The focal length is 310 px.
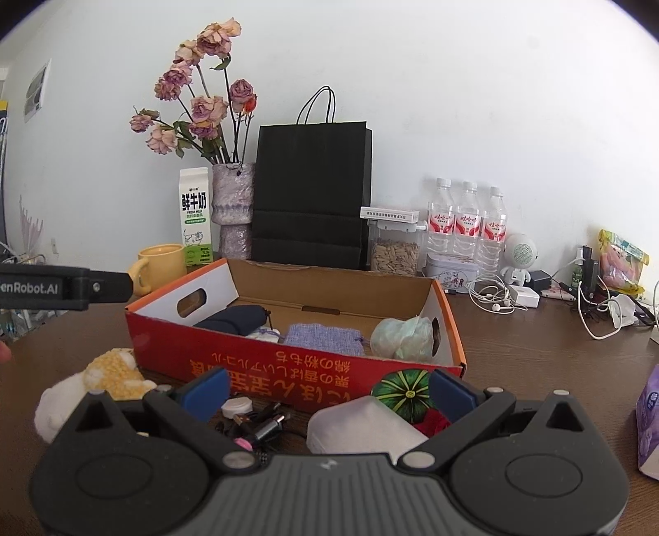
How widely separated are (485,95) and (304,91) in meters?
0.445

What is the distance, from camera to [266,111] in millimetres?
678

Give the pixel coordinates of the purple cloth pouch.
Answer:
(323, 339)

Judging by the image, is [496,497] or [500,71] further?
[500,71]

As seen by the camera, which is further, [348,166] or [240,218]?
[240,218]

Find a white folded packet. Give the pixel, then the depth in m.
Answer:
[363, 429], 0.185 m

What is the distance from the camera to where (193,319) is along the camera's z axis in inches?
14.93

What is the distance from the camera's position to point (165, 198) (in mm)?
842

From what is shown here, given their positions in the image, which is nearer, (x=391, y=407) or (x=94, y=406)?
(x=94, y=406)

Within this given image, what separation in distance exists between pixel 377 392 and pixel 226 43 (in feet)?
1.993

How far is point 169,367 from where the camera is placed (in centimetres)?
28.1

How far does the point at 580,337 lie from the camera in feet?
1.331

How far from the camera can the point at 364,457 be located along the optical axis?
0.187ft

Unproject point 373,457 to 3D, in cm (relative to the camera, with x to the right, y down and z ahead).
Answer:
(0.9, 3.3, 5.7)

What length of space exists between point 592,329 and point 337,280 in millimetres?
511

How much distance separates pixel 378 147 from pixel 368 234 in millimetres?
217

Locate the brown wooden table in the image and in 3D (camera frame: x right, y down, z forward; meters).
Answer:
[536, 351], at (0.299, 0.078, 0.369)

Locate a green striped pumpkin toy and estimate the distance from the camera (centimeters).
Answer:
(406, 394), 22.7 centimeters

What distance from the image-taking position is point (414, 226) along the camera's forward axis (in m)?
0.564

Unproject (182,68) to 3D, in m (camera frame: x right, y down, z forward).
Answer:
(-0.305, -0.472, 0.443)

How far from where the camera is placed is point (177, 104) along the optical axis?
722mm
